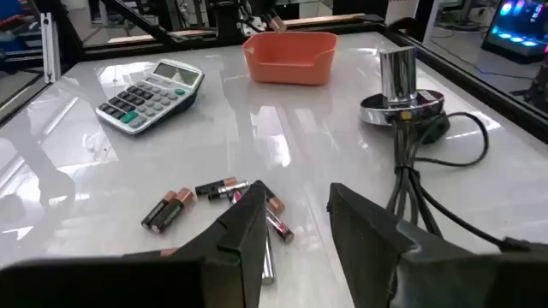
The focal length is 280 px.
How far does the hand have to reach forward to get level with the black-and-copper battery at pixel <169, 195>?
About 0.15 m
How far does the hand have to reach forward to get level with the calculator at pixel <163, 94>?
About 0.36 m
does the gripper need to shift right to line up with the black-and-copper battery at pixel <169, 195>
Nope
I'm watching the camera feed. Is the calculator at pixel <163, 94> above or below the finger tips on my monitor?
Above
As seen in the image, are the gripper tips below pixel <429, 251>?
Nope
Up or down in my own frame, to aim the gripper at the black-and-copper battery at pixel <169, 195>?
Down
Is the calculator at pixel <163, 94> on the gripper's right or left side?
Left
